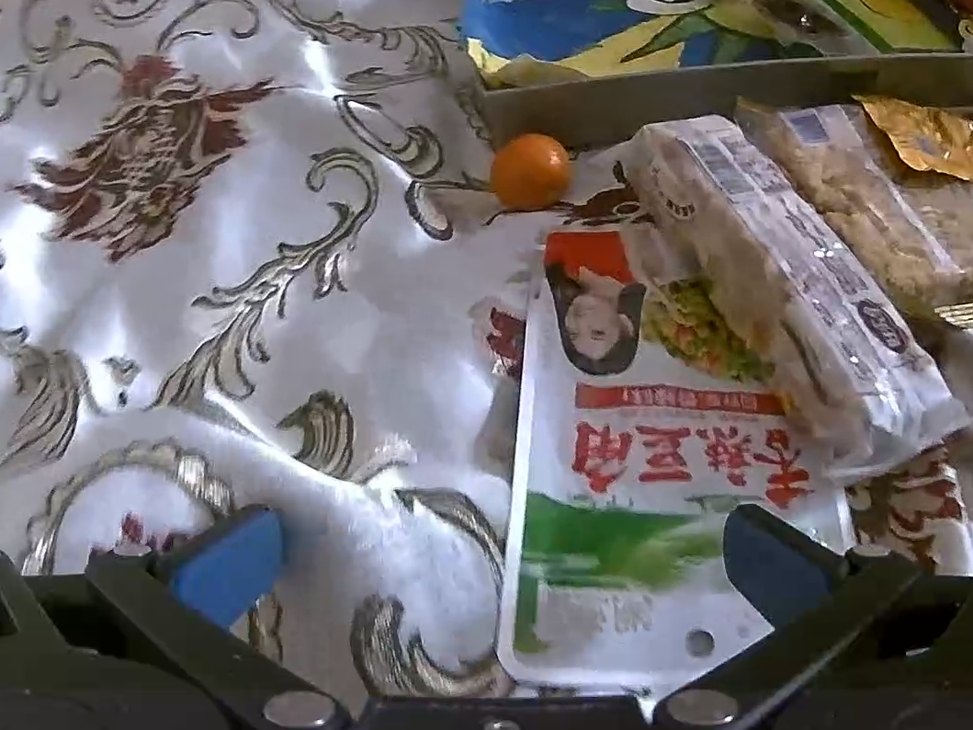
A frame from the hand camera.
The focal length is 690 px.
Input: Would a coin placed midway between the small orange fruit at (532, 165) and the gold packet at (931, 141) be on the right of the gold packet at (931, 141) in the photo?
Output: no
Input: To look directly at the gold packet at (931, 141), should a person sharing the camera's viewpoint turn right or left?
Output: right
